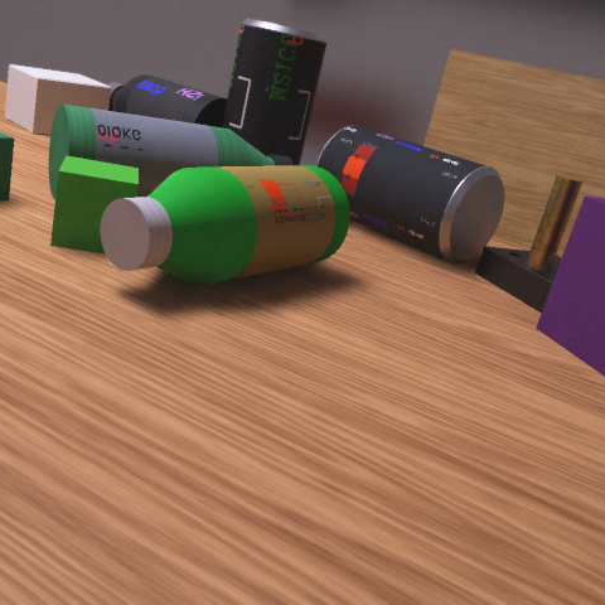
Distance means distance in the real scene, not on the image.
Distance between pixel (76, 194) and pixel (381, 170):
22.2 cm
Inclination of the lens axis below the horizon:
19°
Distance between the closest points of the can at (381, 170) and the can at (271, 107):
3.6 cm
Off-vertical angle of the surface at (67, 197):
0°
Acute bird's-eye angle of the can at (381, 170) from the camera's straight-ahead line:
49°
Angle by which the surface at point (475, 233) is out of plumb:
0°
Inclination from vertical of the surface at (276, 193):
48°
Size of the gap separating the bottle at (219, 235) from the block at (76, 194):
0.9 cm
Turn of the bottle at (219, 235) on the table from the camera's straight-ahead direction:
31°
